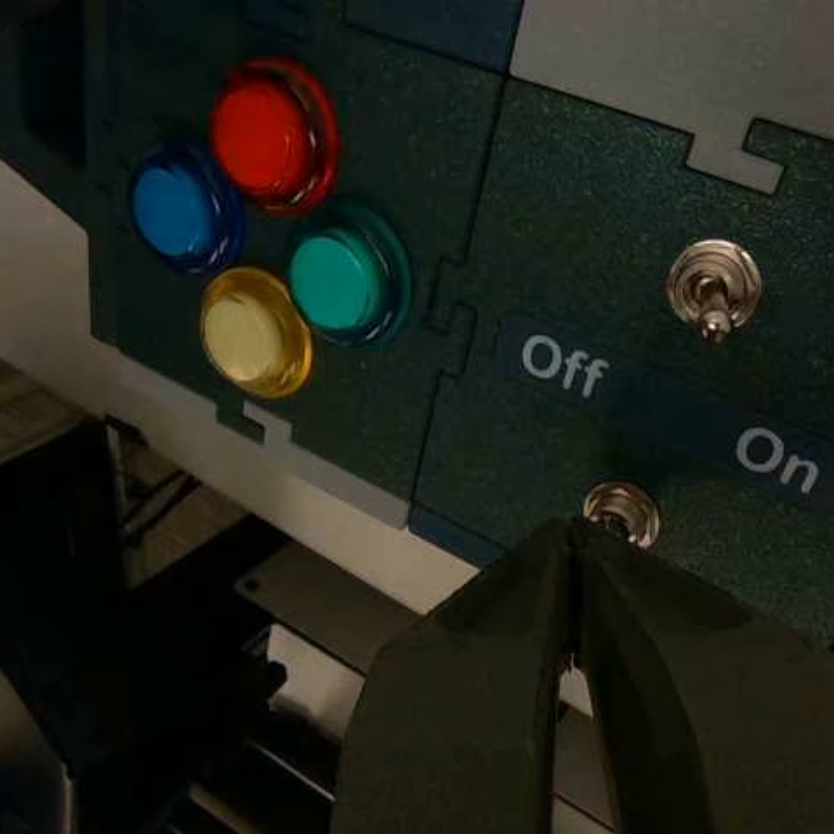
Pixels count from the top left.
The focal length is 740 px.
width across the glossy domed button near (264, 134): 0.029m
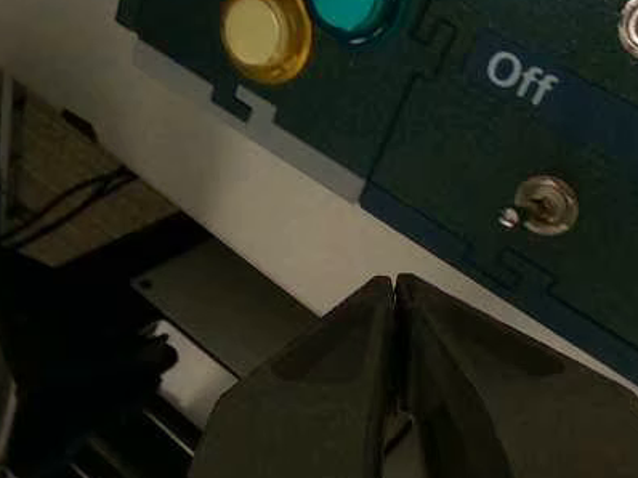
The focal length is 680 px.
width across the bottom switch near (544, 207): 0.017m
